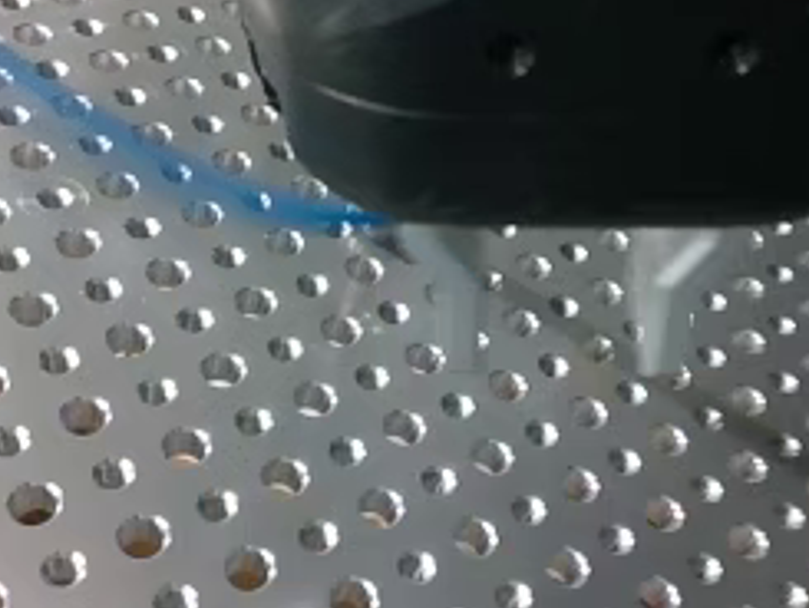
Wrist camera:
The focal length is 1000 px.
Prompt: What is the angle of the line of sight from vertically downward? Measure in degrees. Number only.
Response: 41

